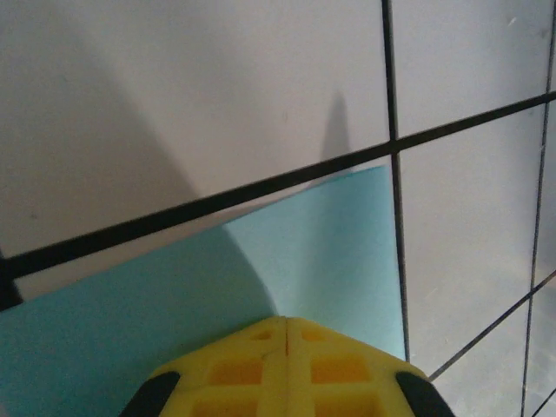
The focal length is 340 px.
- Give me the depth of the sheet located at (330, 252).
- Roughly 9.8 centimeters from the viewpoint.
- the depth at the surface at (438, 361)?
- The camera is 14.3 centimeters from the surface at (438, 361).
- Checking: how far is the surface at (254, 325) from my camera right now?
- 8.5 centimeters, roughly.
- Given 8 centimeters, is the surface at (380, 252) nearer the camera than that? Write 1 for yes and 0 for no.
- 0
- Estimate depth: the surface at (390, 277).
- 11.4 centimeters from the camera.
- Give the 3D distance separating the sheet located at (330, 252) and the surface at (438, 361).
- roughly 8.6 centimeters
